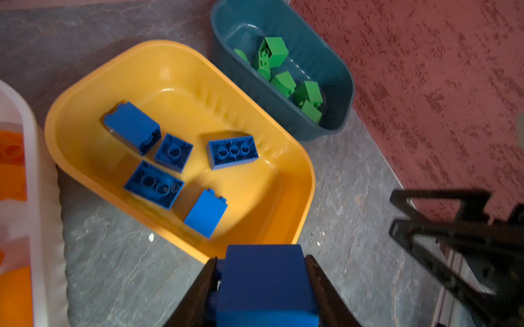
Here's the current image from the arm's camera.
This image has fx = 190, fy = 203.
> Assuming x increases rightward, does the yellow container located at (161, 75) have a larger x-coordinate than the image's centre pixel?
no
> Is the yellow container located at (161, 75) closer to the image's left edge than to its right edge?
yes
